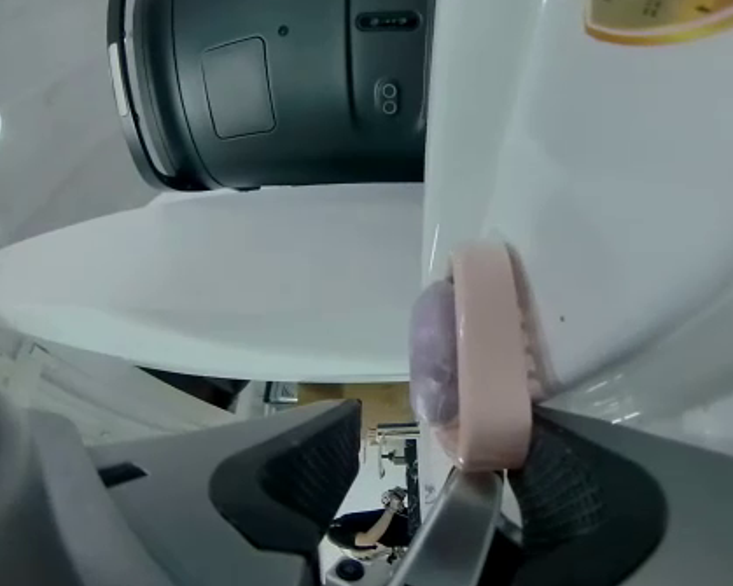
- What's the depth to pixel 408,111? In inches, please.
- around 14.3 inches
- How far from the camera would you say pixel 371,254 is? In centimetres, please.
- around 33.8 centimetres
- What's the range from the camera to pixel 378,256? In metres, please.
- around 0.337 metres
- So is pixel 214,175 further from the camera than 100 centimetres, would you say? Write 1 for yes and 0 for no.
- 0
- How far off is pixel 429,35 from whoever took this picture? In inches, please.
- around 10.9 inches
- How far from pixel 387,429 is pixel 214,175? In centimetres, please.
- around 71.9 centimetres
